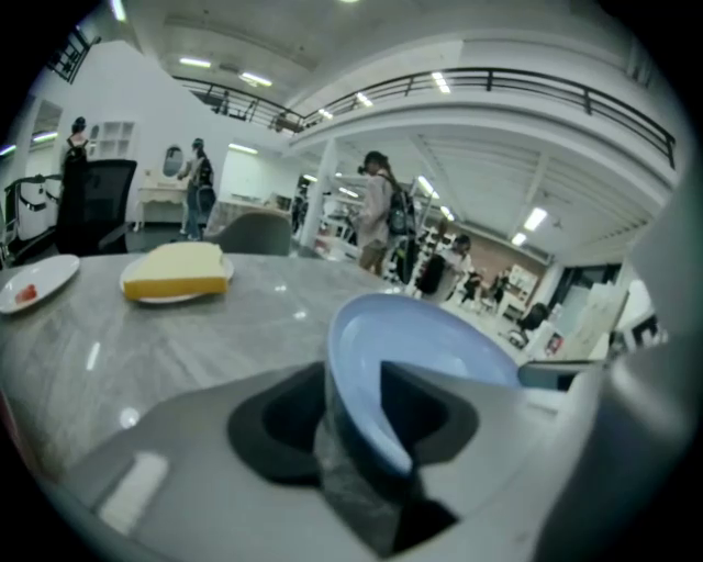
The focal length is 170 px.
Let me know the depth of the point at (279, 281). Roughly is fine. -> Approx. 24 centimeters.
Let me know the depth of the point at (445, 257). Roughly is fine. -> Approx. 213 centimeters.
Let me know the depth of the point at (243, 281). Roughly is fine. -> Approx. 21 centimeters.
Let me know the depth of the point at (493, 292). Roughly is fine. -> Approx. 415 centimeters.
Let me know the depth of the point at (360, 144). Roughly is fine. -> Approx. 304 centimeters.
Let me know the depth of the point at (312, 346). Roughly is fine. -> Approx. 15 centimeters.
Say the depth of the point at (456, 349). Roughly is fine. -> Approx. 17 centimeters.
What's the 3D distance the point at (445, 257) to the point at (456, 349)? Roughly is fine. -> Approx. 233 centimeters.
